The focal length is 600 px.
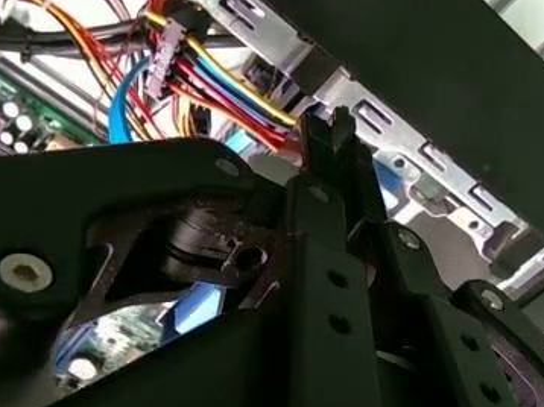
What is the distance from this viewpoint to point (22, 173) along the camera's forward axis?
8.6 centimetres

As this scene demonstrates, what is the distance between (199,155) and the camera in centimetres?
11.3

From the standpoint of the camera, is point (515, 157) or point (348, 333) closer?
point (348, 333)

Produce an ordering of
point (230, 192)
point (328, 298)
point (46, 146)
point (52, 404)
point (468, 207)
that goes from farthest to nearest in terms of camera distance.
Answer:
point (46, 146), point (468, 207), point (230, 192), point (328, 298), point (52, 404)

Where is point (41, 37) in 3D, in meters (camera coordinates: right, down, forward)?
(-0.105, -0.076, 0.276)

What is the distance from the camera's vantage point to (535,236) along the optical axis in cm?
19.1

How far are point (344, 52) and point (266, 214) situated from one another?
6.1cm

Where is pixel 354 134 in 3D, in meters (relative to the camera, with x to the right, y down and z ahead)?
(0.022, -0.018, 0.160)

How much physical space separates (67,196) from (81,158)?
1.1 centimetres

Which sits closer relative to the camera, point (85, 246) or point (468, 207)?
point (85, 246)

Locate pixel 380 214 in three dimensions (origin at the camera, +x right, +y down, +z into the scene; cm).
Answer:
(2.5, 0.3, 13.6)

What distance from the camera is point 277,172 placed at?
5.17 inches

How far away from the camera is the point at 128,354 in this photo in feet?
1.411

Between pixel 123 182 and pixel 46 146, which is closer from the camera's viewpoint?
pixel 123 182

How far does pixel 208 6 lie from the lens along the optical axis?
6.14 inches

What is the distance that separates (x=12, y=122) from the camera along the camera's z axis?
335 mm

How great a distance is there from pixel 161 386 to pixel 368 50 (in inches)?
4.41

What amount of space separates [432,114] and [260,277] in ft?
0.271

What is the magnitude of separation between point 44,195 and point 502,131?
0.423 feet

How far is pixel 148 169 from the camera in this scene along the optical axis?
0.101 m

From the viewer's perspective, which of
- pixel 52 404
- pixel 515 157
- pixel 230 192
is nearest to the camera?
pixel 52 404

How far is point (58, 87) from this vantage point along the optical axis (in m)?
0.336
